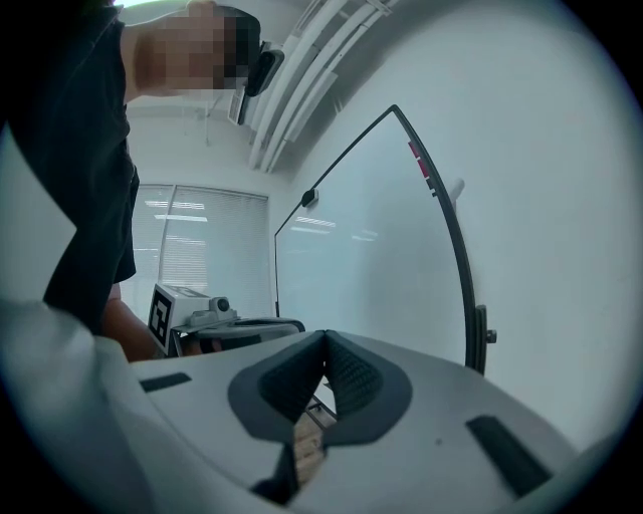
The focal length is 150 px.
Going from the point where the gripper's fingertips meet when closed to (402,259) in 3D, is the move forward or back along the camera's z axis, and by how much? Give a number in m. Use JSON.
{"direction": "forward", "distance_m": 0.247}

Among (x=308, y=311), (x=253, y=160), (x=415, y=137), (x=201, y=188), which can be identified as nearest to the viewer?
(x=415, y=137)

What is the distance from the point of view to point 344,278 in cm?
54.1

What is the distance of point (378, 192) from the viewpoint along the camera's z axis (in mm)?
418

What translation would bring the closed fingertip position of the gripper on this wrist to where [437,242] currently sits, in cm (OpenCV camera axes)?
(25.2, -8.2, 17.2)

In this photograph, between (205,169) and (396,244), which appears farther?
(205,169)

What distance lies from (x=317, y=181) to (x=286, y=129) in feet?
3.89

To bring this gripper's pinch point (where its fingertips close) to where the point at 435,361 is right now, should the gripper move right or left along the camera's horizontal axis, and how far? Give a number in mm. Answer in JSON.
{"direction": "right", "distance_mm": 62}

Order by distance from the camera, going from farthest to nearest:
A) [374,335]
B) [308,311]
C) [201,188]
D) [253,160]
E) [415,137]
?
[253,160] > [201,188] > [308,311] > [374,335] > [415,137]

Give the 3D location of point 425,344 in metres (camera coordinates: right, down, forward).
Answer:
(0.240, 0.208, 0.285)

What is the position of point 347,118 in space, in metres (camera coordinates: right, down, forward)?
(0.203, -1.146, 1.005)

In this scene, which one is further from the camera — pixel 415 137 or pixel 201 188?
pixel 201 188

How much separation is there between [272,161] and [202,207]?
1.01 meters

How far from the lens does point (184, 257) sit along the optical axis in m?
1.22

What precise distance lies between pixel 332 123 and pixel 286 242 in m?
1.23

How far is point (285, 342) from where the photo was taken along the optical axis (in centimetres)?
8.8

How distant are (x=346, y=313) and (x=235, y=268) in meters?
1.38

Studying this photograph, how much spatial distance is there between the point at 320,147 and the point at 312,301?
1.47 m

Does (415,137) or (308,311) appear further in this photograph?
(308,311)

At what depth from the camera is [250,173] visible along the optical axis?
5.639 ft

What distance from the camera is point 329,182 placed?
639mm

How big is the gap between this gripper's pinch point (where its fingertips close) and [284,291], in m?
1.03

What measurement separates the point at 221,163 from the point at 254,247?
1196 millimetres

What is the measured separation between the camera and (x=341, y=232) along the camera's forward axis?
1.847ft

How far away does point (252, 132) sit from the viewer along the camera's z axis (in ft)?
5.44

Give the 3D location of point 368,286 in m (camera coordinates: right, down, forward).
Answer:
(0.138, 0.093, 0.446)

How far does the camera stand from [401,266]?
1.164ft
